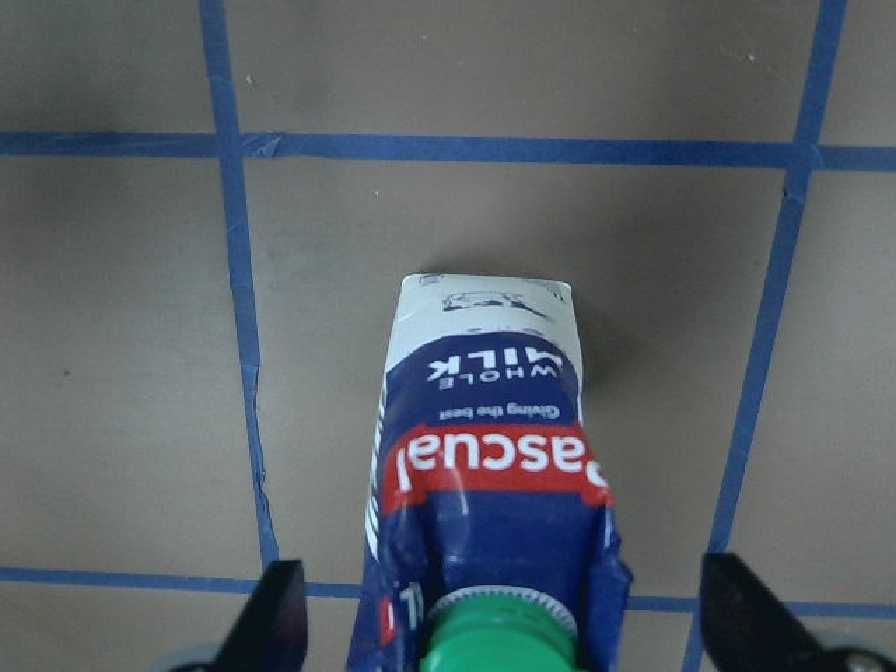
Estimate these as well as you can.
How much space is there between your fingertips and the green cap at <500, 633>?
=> 1.6in
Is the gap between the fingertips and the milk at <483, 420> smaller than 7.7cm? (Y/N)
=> Y
